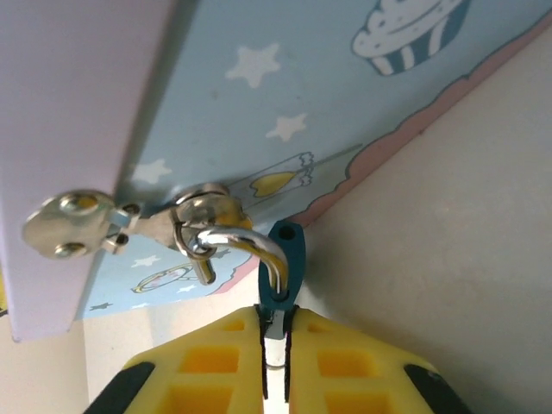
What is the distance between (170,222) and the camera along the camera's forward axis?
0.07 meters

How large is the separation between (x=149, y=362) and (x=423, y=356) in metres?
0.06

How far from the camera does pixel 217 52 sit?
0.04 m

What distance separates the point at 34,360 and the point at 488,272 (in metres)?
0.69

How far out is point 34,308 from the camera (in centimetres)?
8.4

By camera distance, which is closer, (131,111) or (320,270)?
(131,111)

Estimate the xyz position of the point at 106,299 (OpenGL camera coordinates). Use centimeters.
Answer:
(-5.0, -2.8, -10.1)

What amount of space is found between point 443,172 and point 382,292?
0.107 feet

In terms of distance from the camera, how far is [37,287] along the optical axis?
0.07m

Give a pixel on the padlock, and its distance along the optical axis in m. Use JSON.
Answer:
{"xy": [279, 255], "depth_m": 0.073}

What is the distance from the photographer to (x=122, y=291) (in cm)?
10.0

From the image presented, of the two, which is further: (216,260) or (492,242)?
(216,260)

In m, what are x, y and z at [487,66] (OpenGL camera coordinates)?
(0.039, 0.025, -0.061)

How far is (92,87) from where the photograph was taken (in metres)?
0.04

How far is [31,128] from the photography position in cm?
4.0

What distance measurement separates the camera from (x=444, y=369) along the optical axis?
71mm

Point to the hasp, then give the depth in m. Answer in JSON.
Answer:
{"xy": [200, 211], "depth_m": 0.065}

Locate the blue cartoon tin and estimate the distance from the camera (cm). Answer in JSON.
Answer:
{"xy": [302, 78], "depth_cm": 4.9}

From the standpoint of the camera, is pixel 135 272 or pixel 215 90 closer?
pixel 215 90
